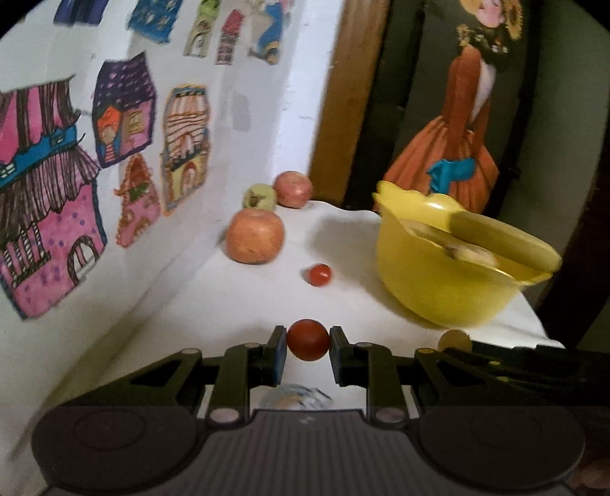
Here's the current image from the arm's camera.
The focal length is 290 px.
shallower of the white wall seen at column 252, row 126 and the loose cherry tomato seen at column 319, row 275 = loose cherry tomato
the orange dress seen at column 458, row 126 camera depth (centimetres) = 74.3
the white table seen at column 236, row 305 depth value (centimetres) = 25.5
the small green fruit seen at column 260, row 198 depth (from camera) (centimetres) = 39.9
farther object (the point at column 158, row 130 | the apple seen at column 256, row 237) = apple seen at column 256, row 237
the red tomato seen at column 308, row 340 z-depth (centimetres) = 15.0
